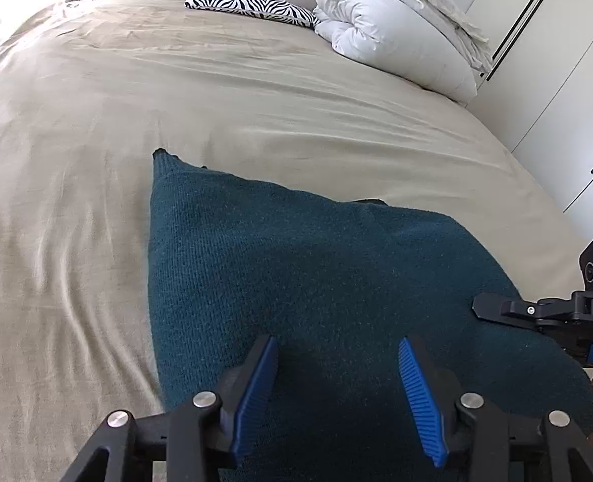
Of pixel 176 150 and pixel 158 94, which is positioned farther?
pixel 158 94

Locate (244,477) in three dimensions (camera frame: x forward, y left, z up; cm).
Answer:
(9.2, 2.4, -9.1)

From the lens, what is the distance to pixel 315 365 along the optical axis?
131mm

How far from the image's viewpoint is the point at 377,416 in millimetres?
118

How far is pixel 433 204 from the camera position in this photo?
40.9 cm

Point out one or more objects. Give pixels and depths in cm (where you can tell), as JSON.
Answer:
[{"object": "bed", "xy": [85, 163], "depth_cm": 24.5}, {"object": "teal knit garment", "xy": [317, 293]}]

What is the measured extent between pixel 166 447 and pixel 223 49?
2.463ft

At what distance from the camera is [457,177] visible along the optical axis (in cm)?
50.6

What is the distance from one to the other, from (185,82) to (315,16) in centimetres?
112.1

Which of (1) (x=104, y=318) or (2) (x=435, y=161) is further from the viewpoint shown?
(2) (x=435, y=161)

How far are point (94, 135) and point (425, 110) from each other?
2.639 feet

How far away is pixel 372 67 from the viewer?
936mm

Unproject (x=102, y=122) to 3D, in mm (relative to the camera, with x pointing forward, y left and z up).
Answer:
(293, 234, 140)

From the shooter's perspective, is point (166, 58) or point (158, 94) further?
point (166, 58)

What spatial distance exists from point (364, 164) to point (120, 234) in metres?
0.320

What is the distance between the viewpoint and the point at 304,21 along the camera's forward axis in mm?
1147

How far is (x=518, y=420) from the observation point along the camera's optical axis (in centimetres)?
5.9

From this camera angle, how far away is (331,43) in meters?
1.083
